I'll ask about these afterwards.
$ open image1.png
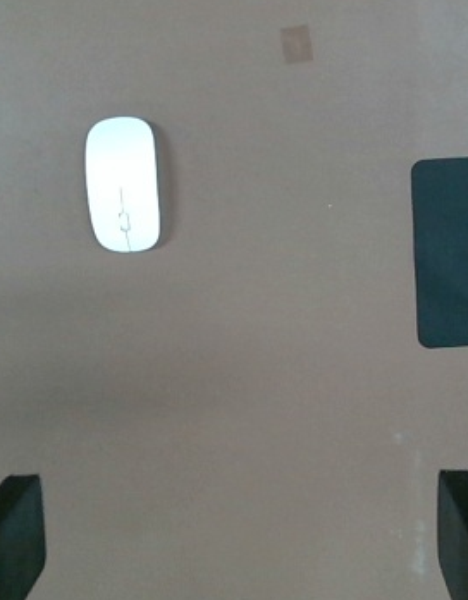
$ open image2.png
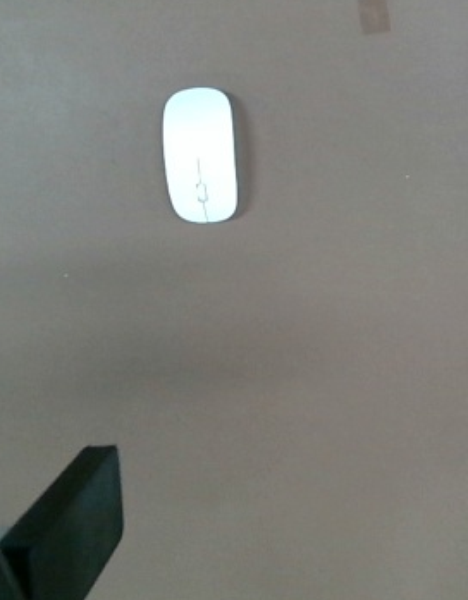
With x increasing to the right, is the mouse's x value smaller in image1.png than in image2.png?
Yes.
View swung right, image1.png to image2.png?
No.
